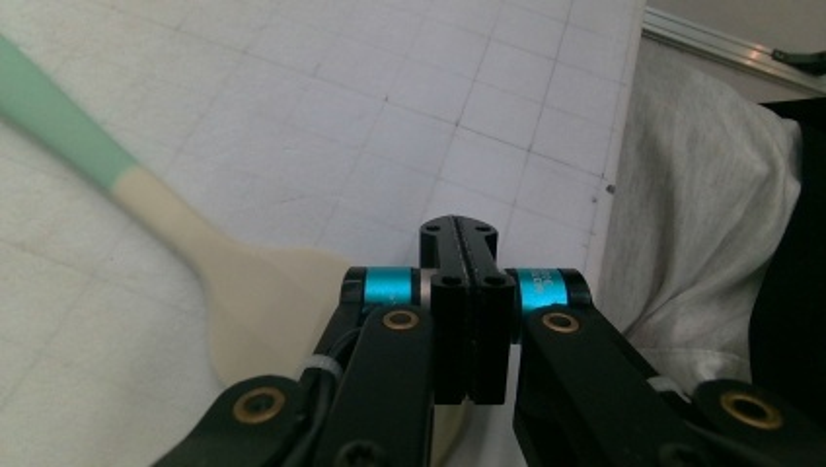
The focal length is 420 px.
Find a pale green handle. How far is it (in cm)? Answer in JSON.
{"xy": [36, 106], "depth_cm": 12.1}
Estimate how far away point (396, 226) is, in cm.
11.7
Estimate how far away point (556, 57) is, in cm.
14.5
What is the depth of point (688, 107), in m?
0.210
